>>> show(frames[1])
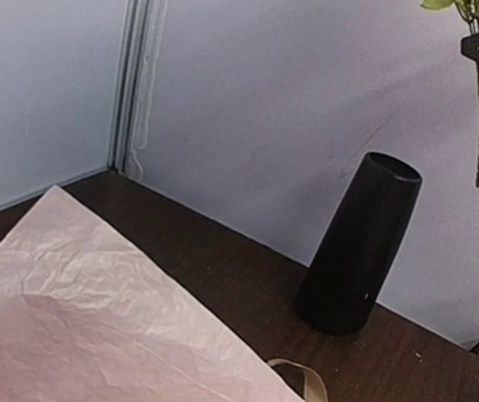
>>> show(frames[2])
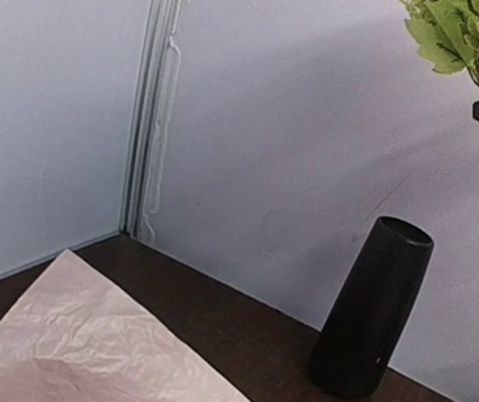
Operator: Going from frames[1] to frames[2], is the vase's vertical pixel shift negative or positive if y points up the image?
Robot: negative
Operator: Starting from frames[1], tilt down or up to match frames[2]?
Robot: up
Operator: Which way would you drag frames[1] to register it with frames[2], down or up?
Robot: down
